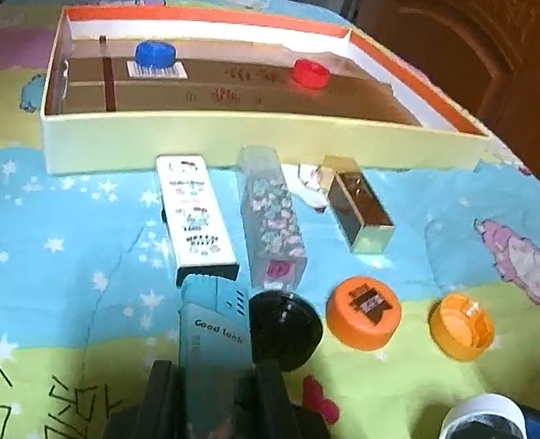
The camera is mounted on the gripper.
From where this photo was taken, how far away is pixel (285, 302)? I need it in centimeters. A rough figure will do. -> 16 cm
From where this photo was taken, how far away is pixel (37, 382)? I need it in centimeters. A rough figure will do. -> 12 cm
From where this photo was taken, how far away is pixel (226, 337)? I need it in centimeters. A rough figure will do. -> 13 cm
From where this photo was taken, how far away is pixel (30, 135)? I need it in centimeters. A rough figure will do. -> 22 cm
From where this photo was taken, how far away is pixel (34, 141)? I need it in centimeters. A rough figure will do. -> 22 cm
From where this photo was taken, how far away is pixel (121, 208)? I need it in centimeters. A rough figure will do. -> 19 cm
